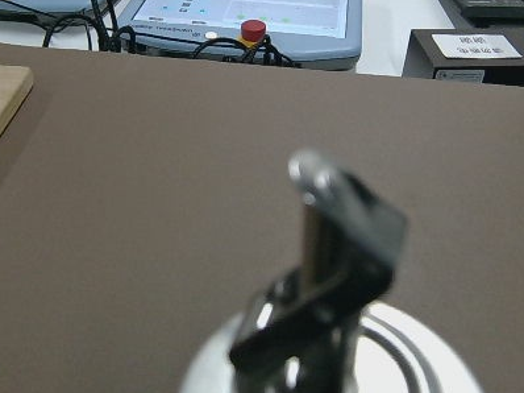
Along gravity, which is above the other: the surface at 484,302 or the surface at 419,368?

the surface at 419,368

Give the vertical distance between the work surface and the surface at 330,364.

3.7in

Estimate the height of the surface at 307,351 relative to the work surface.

3.9in

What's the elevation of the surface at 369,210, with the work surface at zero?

5.6in

